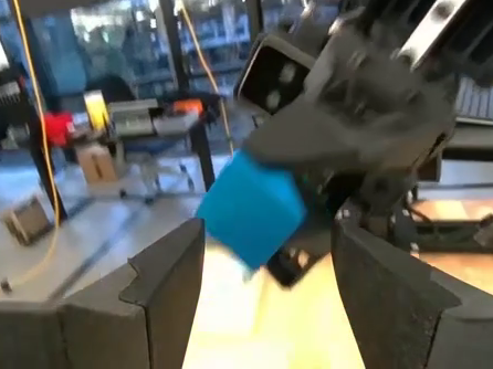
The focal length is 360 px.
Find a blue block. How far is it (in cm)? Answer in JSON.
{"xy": [251, 210], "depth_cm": 11.5}
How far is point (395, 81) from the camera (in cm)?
15.7
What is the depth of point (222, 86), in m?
3.528
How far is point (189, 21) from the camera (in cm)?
337.9
